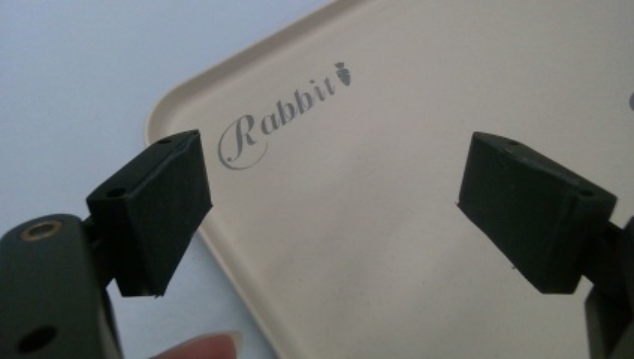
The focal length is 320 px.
I need to know which of pixel (147, 277) and the tray near (352, 210) is farther from the camera. Reply in plain English.
That's the tray near (352, 210).

So how far away from us is pixel (63, 117) in this picture? Measure in cm. Reply in plain English.
19.7 centimeters, roughly.

Please tell me the depth of pixel (237, 204) as seen from the camera. Measure in cm. Reply in plain English.
The camera is 17.1 centimeters from pixel (237, 204).

How much more depth does pixel (528, 50) have than pixel (483, 277)? Measure in cm. Reply in plain English.
About 6.1 centimeters.

Estimate the distance that separates the tray near (352, 210) and pixel (147, 277). Measure in cm. Reply in plain English.
Close to 11.4 centimeters.

how much farther is pixel (198, 272) compared to pixel (123, 265)
Measure in cm. Reply in plain English.
Roughly 8.7 centimeters farther from the camera.

